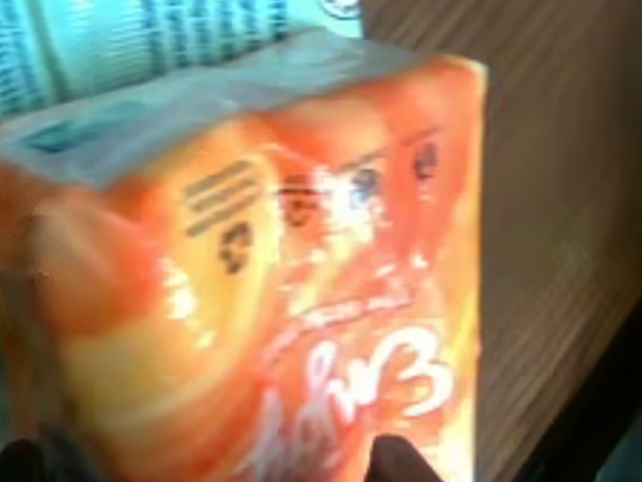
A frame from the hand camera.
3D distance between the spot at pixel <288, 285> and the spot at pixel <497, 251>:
10 in
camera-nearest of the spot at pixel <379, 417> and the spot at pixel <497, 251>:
The spot at pixel <379, 417>
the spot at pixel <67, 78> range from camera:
4 in
